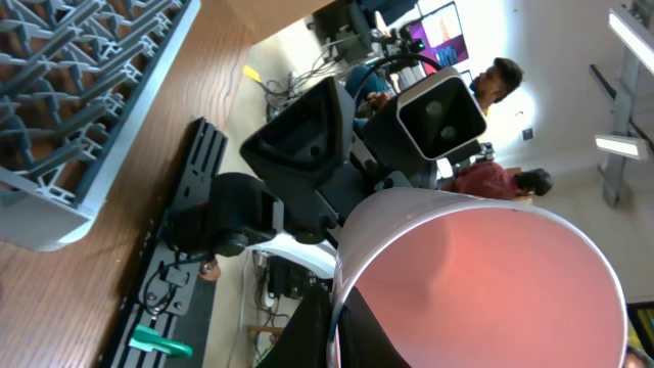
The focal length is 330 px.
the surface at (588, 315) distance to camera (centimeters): 10
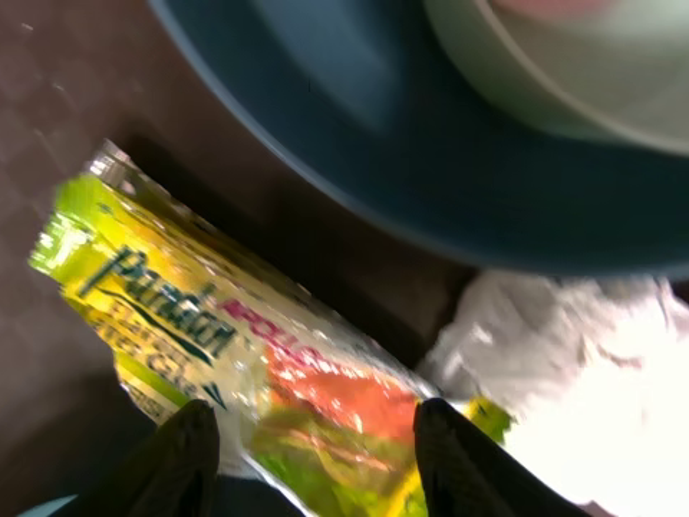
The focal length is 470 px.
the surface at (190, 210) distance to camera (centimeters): 13
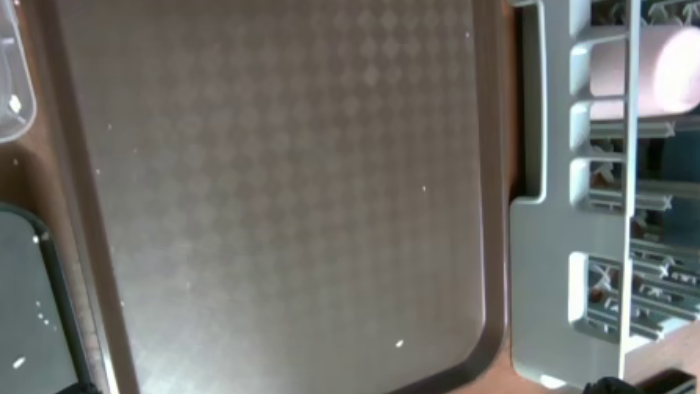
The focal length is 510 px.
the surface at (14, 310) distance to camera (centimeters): 26
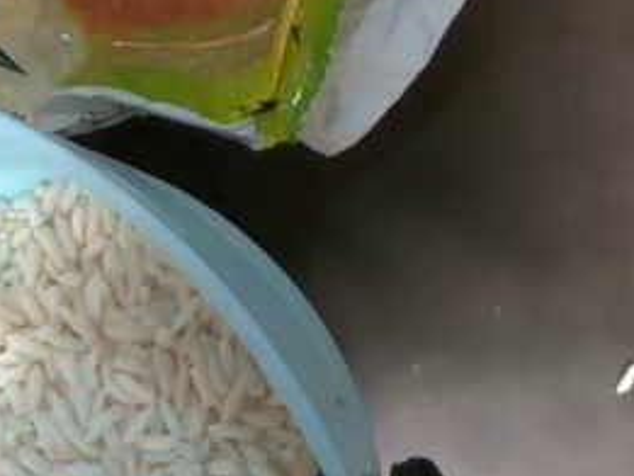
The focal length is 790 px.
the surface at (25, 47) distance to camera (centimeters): 15
